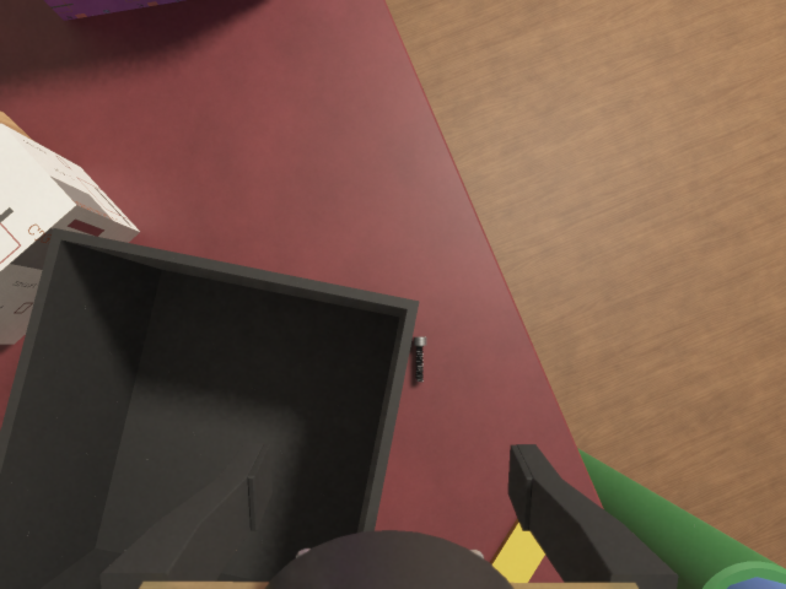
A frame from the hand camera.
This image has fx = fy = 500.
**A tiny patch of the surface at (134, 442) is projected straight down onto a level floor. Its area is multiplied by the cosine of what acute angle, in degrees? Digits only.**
0

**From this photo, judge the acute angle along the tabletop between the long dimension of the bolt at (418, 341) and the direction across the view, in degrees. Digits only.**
89

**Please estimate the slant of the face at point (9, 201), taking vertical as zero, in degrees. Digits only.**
90

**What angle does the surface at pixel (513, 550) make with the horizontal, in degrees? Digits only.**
0

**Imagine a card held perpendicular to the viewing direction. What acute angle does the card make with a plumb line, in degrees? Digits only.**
85

